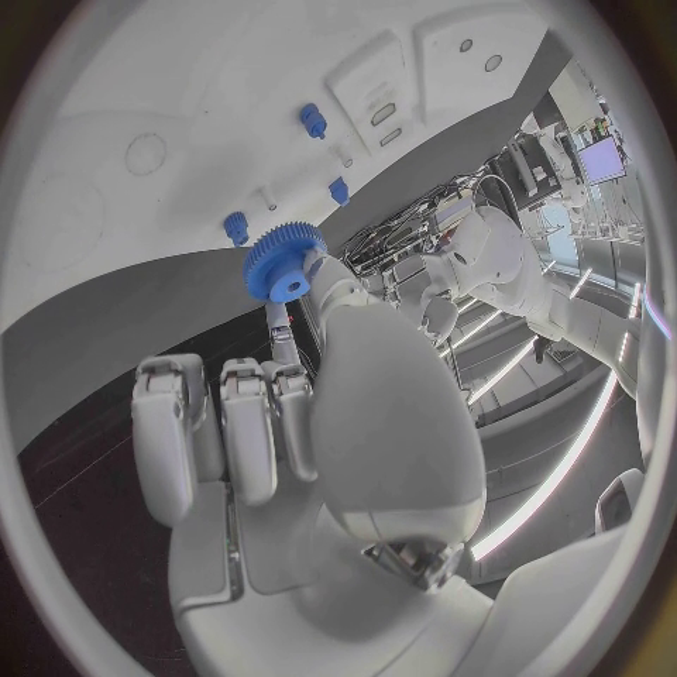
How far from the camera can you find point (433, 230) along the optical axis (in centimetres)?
75.3

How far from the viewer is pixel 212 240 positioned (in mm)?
156

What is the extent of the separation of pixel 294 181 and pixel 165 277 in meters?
0.155

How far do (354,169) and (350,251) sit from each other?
0.401m

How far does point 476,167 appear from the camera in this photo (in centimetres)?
35.5

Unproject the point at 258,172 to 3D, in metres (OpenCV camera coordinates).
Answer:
(-0.058, -0.105, 0.122)

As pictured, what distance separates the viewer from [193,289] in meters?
0.218

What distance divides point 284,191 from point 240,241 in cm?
5.8

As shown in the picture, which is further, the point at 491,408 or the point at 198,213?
the point at 491,408

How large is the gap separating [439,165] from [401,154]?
0.563ft

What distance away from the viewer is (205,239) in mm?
147

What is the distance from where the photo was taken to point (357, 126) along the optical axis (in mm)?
116

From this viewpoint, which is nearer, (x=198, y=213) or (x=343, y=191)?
(x=198, y=213)

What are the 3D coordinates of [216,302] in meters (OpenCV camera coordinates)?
(-0.219, -0.054, 0.317)

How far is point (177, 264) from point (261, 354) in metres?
0.741

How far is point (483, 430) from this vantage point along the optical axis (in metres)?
2.395

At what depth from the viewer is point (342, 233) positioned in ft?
1.329

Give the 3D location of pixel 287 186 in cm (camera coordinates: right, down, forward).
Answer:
(-4.4, -11.7, 15.9)

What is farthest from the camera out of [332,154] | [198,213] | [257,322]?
[257,322]

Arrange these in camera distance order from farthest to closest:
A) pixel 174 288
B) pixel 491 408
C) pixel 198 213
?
pixel 491 408 > pixel 174 288 > pixel 198 213

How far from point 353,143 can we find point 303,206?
0.287ft

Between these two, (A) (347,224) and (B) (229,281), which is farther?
(A) (347,224)

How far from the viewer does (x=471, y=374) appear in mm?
3754
